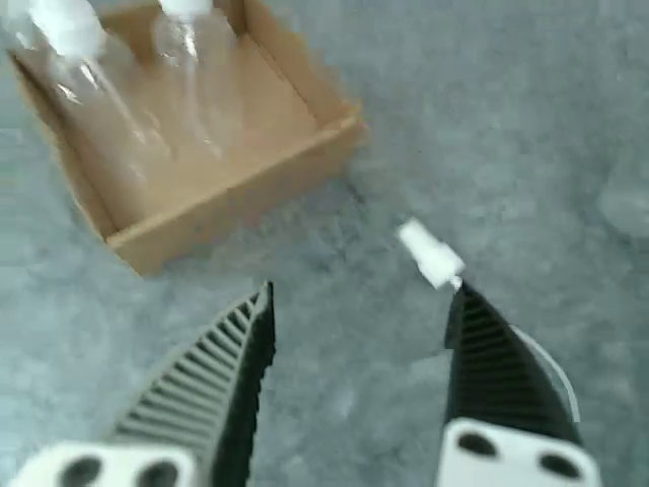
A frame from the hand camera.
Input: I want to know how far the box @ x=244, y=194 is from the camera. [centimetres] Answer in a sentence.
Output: The depth of the box @ x=244, y=194 is 27.4 cm.
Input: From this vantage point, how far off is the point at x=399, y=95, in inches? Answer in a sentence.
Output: From the viewpoint of this photo, the point at x=399, y=95 is 14.6 in away.
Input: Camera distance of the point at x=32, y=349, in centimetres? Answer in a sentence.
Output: The point at x=32, y=349 sits 26.5 cm from the camera.
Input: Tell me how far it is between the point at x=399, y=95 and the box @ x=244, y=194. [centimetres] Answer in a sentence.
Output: The estimated distance from the box @ x=244, y=194 to the point at x=399, y=95 is 17.1 cm.
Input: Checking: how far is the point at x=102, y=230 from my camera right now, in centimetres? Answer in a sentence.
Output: In camera coordinates, the point at x=102, y=230 has a depth of 25.3 cm.
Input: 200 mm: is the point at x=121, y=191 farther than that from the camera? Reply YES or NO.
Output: YES
